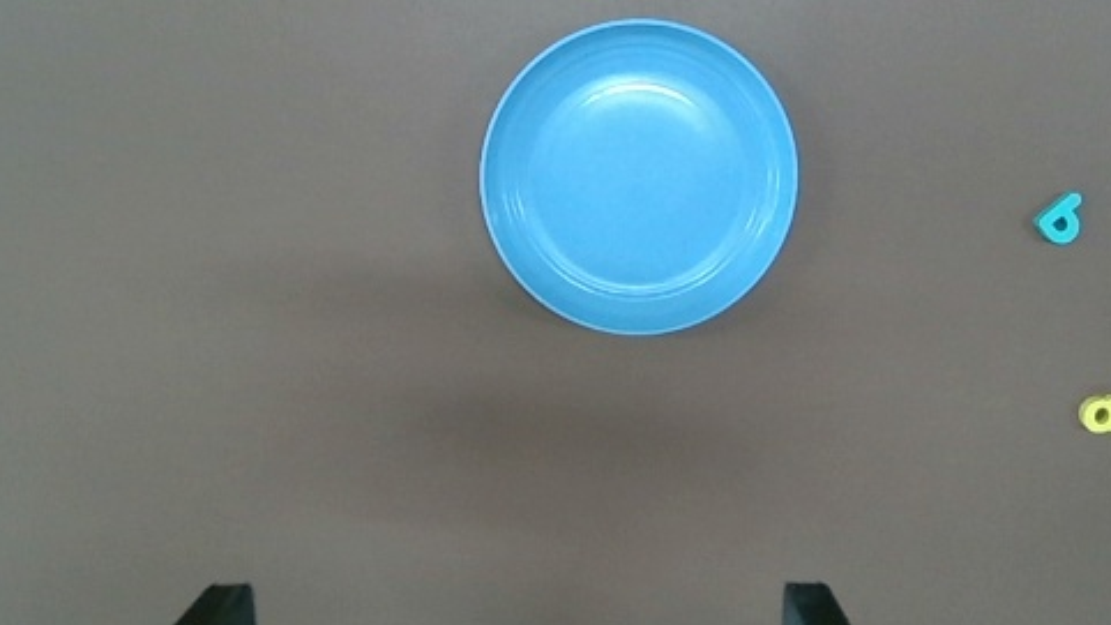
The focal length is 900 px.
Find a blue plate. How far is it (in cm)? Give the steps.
Location: (641, 151)
Edges: (480, 176), (796, 176)
Apparent size = 796 - 480 = 316 px
True size ≈ 19.6 cm
Distance = focal length × true size / apparent size = 900 × 19.6 / 316 = 55.8 cm
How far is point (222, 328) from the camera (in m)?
0.601
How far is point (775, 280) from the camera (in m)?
0.591
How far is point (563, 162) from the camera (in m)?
0.570
